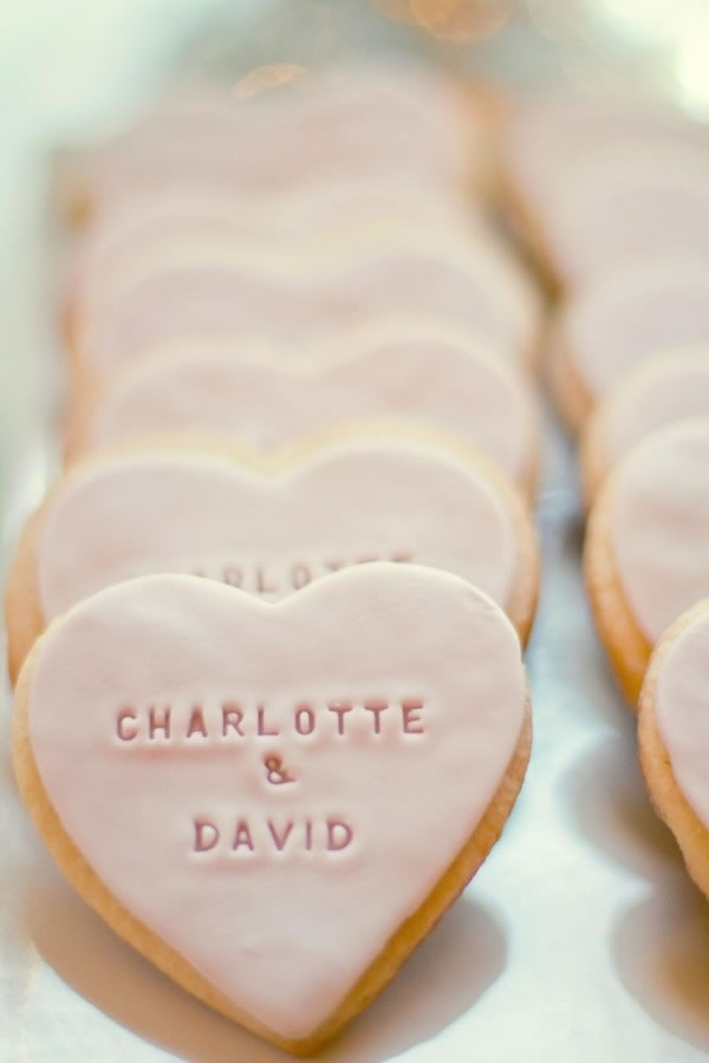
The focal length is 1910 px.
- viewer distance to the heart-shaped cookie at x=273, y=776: 25.9cm
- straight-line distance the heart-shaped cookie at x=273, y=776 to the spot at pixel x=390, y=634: 2.5cm
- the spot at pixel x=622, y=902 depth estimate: 27.0cm
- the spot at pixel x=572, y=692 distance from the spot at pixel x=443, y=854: 5.4cm
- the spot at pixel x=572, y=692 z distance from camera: 30.3cm
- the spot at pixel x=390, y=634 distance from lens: 26.5cm
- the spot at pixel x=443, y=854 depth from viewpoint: 25.7cm
